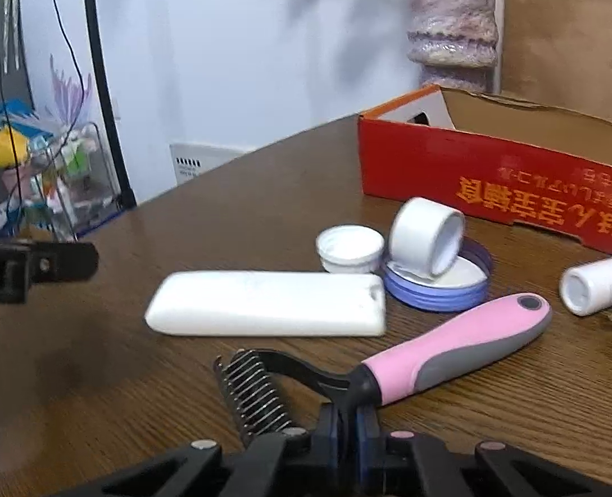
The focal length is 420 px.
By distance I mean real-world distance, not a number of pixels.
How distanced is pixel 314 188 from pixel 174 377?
0.240 m

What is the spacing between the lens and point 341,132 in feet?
1.862

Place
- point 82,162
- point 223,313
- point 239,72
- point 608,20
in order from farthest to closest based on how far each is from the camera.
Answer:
point 82,162, point 239,72, point 608,20, point 223,313

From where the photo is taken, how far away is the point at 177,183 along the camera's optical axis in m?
1.357

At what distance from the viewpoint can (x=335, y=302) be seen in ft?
0.715

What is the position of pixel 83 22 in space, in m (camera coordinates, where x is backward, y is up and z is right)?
(-1.339, 0.951, -0.908)

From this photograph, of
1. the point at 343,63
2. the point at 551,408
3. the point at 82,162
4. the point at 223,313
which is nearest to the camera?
the point at 551,408

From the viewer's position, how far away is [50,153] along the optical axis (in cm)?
155.5

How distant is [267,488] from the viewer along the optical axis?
66 mm

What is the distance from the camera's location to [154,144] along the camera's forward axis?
135.0 cm

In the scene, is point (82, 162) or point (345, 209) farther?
point (82, 162)

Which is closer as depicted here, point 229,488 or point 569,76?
point 229,488

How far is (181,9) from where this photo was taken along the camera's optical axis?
98.5 centimetres

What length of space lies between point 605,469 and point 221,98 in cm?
109.7

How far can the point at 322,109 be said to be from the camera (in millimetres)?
857

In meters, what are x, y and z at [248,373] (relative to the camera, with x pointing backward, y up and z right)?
(-0.151, -0.046, -0.022)

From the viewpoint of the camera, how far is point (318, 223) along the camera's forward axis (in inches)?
13.12

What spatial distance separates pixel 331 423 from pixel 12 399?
8.41 inches

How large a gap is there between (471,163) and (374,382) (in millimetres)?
210

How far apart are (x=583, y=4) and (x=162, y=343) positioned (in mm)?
620

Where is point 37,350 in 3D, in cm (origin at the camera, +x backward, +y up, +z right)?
(-23.4, -6.0, -18.4)

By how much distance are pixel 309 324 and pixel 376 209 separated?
15.9cm

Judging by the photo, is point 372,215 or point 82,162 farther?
point 82,162
